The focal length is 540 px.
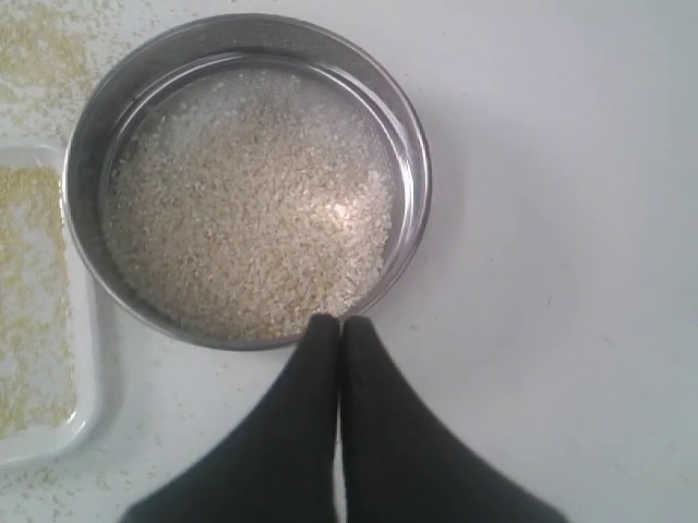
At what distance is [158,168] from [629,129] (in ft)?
1.100

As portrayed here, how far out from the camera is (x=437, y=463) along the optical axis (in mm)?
73

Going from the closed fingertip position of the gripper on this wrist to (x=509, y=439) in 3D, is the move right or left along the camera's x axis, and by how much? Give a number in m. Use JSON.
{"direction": "right", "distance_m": 0.100}

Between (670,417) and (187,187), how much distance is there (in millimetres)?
343

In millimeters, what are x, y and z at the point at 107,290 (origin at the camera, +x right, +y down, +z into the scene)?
(-134, 29, 303)

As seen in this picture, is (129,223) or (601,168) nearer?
(129,223)

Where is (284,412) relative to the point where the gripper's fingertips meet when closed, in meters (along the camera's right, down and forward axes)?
(-0.010, -0.004, -0.034)

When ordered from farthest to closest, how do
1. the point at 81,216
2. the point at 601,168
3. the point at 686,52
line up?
1. the point at 686,52
2. the point at 601,168
3. the point at 81,216

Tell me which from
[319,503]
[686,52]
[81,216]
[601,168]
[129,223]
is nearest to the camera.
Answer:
[319,503]

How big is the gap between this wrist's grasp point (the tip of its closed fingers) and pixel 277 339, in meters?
0.201

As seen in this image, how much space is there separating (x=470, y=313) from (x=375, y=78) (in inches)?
6.51

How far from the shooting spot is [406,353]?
1.117 ft

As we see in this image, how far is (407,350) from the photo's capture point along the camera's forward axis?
34.1 centimetres

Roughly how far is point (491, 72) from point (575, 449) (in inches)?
10.44

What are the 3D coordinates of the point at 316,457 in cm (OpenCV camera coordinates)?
(-0.4, 3.0, 7.3)

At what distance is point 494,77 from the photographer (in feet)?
1.321

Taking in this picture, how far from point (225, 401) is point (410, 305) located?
0.129m

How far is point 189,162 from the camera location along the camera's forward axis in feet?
1.178

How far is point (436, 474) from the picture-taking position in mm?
70

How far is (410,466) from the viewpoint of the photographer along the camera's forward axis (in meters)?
0.071

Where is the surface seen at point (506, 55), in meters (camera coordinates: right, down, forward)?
(0.120, -0.139, 0.409)

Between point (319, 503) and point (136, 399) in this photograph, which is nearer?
point (319, 503)

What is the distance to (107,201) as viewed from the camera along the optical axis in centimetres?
33.6

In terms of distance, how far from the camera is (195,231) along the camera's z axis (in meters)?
0.351

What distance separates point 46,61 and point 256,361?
0.843 ft

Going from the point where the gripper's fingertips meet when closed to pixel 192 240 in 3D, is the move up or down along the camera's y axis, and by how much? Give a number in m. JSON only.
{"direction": "up", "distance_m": 0.031}

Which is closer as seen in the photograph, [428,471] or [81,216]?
[428,471]
